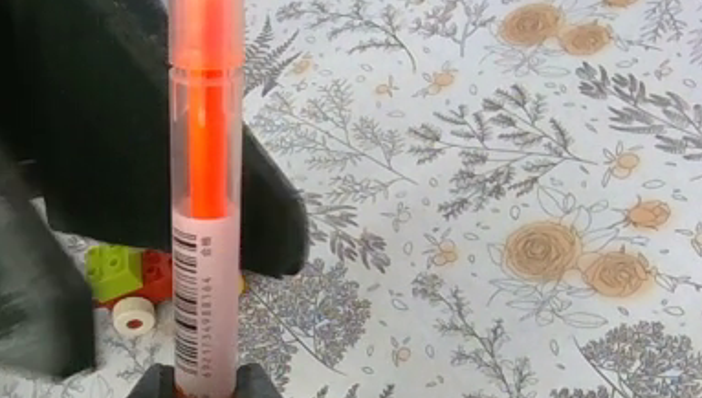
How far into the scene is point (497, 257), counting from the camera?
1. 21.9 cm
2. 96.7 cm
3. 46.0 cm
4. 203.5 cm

3

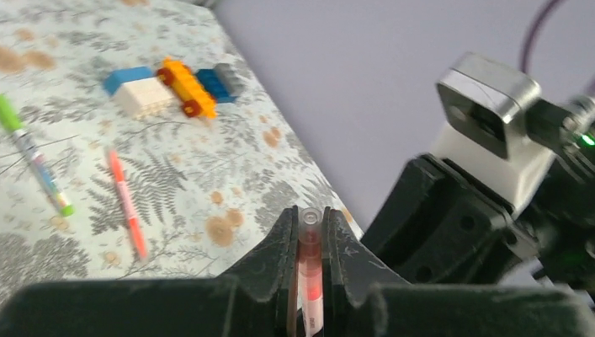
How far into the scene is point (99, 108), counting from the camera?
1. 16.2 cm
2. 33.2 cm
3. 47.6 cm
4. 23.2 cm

3

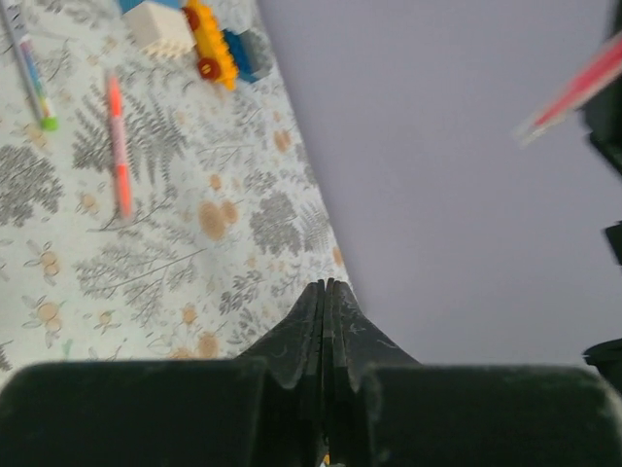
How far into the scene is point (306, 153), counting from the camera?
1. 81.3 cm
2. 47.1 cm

1

